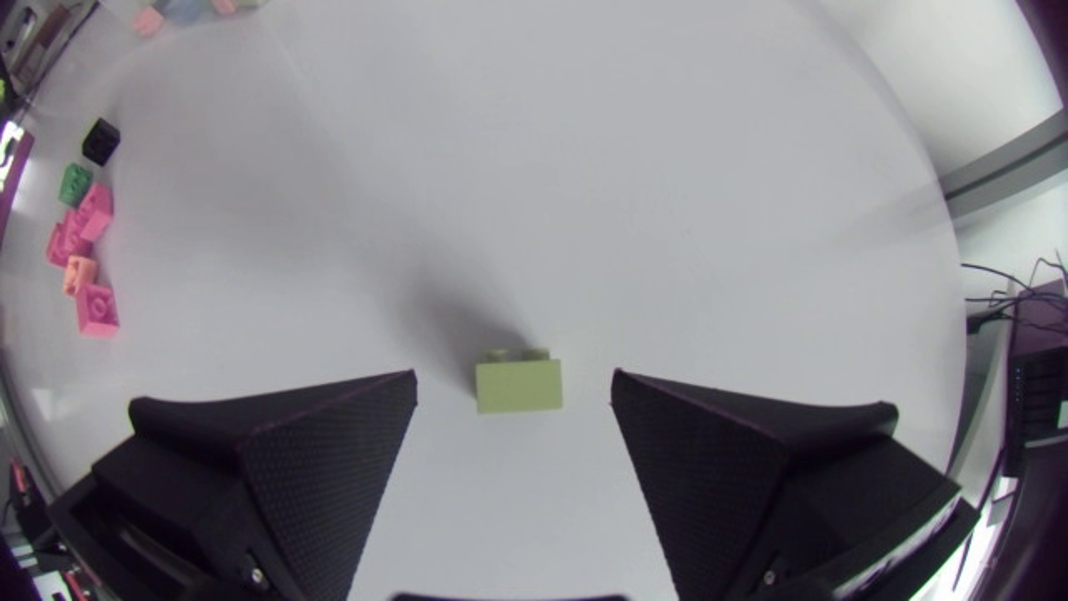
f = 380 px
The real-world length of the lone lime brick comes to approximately 31 millimeters.
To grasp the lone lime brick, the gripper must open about 18 millimeters.
